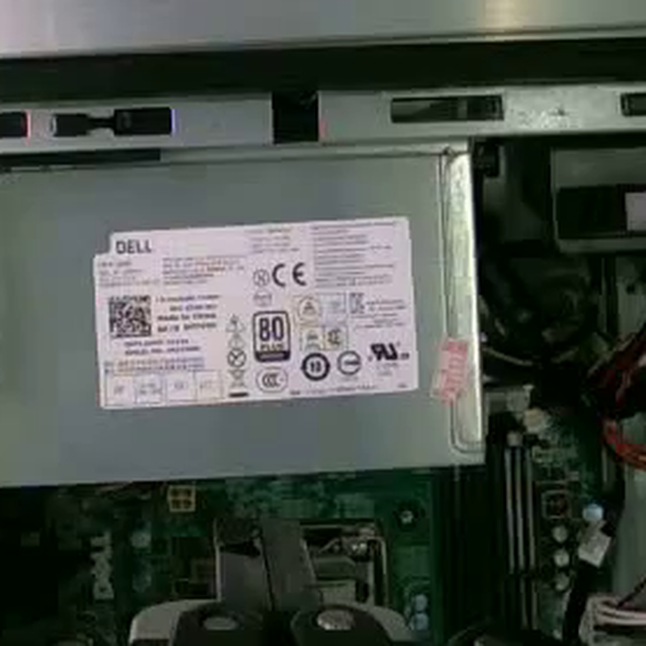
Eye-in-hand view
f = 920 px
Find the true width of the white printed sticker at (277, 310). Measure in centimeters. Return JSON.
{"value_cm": 4.2}
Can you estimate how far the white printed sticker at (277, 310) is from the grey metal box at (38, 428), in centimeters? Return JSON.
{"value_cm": 6.4}
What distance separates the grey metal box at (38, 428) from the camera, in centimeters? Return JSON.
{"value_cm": 22.0}
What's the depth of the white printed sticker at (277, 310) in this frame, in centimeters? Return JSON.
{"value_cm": 22.3}
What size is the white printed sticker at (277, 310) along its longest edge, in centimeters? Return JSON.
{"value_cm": 7.6}
